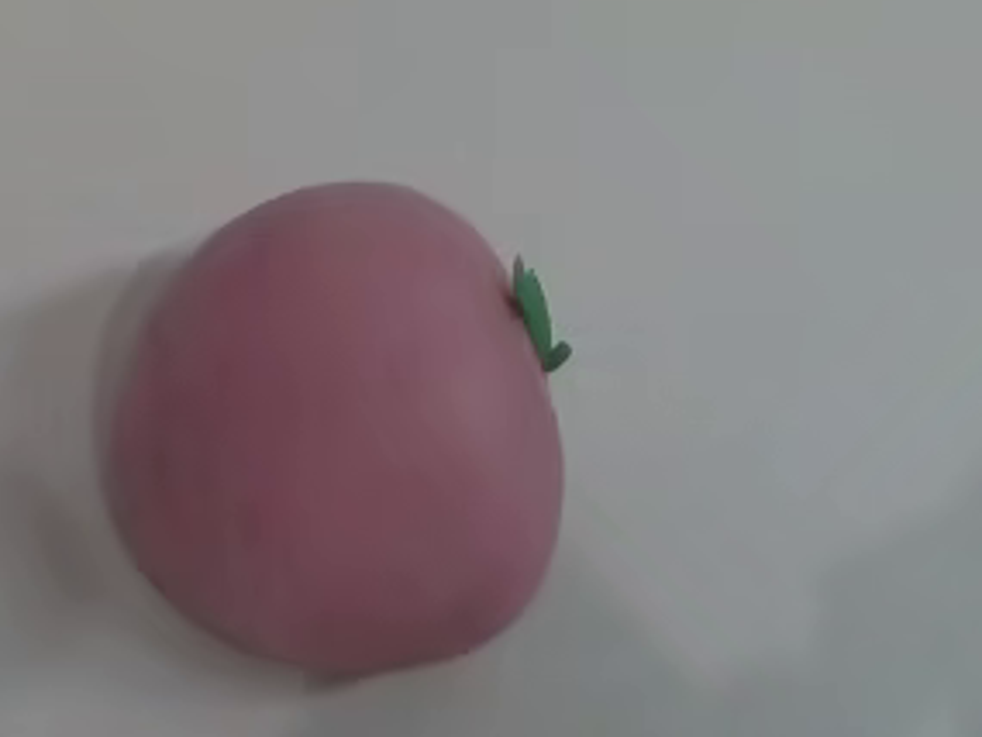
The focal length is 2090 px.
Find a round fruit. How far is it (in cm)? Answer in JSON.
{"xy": [342, 425], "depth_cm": 24.6}
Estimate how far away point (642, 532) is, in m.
0.31
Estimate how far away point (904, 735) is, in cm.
31.0
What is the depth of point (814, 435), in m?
0.33
